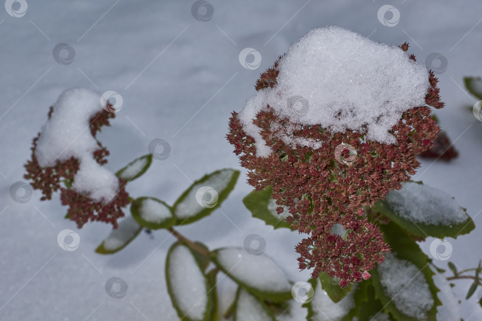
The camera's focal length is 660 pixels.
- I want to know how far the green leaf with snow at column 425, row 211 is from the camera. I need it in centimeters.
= 37.8
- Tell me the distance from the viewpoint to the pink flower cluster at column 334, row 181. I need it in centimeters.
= 32.1
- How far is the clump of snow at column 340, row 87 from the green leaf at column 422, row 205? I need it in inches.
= 4.1
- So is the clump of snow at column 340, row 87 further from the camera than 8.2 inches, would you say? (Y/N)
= Y
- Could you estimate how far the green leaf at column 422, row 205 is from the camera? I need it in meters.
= 0.380
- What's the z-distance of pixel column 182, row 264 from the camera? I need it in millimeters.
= 427
